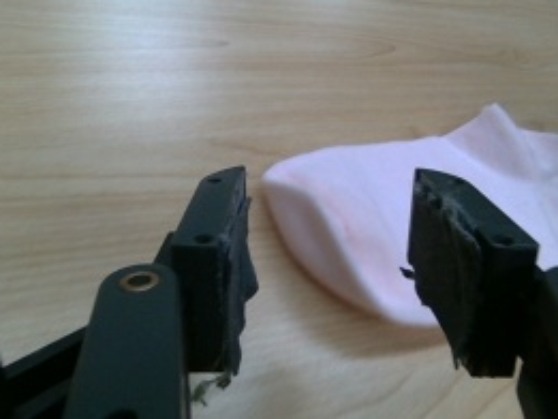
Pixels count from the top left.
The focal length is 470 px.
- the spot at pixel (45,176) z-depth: 0.139m
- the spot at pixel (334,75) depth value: 0.216m
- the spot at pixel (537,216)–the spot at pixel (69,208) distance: 0.181m
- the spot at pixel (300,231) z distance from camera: 0.149m
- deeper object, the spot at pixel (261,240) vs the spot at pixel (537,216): the spot at pixel (537,216)
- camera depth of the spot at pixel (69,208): 0.135m
